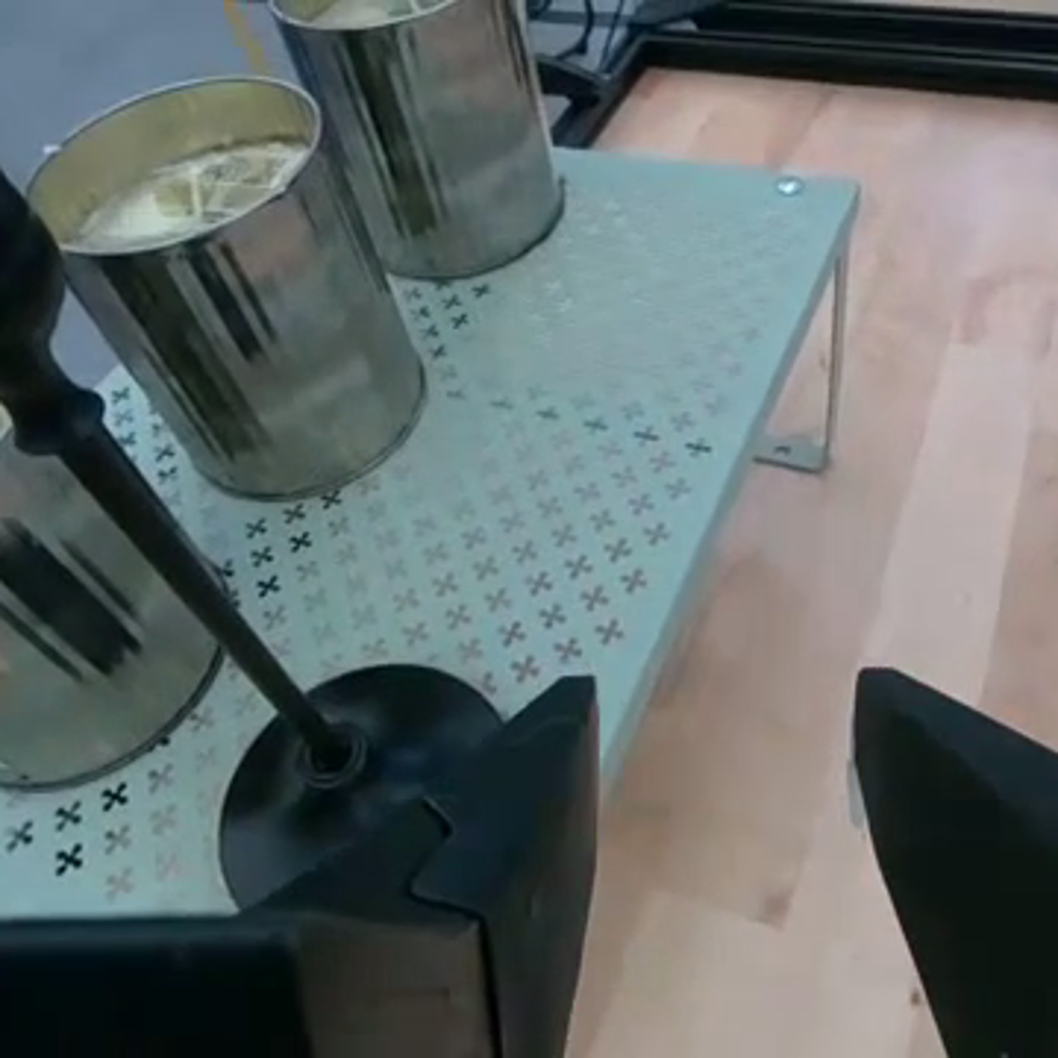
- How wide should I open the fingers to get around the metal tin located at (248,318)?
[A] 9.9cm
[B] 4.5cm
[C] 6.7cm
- [C] 6.7cm
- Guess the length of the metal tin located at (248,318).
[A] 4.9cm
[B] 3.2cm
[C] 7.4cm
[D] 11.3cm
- [D] 11.3cm
